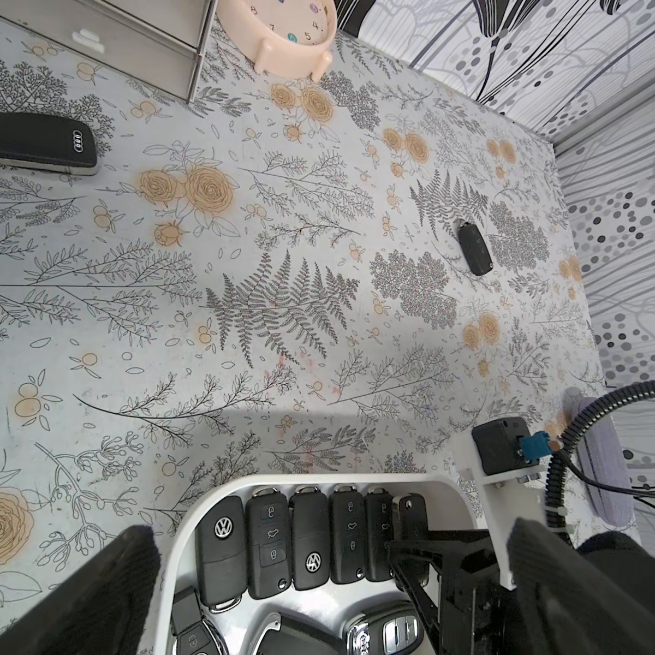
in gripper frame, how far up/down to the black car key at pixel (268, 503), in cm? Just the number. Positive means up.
-14.5

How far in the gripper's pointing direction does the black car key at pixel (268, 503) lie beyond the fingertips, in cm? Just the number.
12.9

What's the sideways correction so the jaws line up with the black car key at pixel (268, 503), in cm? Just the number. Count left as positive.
4.4

